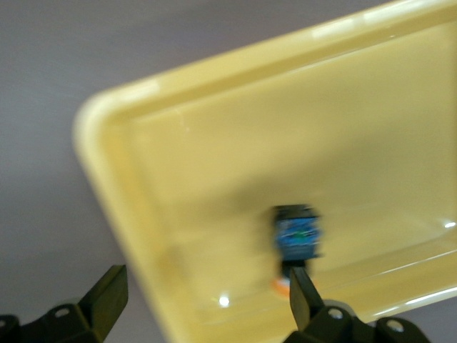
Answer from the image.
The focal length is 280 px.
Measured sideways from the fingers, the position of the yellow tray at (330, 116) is 9.6 centimeters to the right.
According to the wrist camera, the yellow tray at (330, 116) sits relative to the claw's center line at 9.9 centimeters up.
